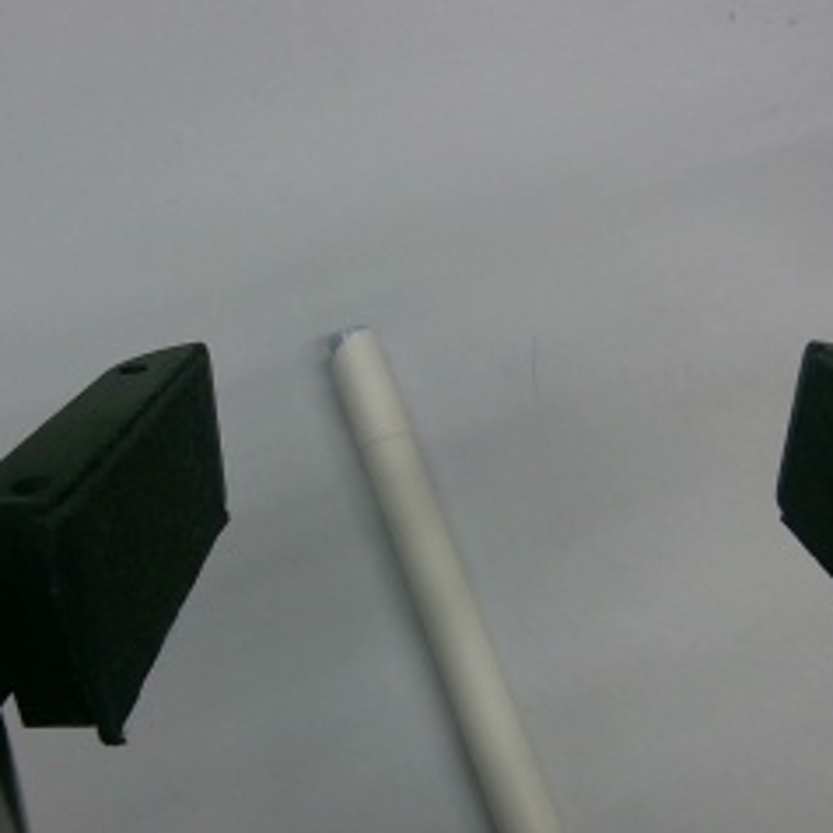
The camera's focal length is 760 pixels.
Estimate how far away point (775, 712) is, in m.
0.179
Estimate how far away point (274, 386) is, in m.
0.186
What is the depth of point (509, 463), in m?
0.187
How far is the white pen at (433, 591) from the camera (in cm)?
16.7
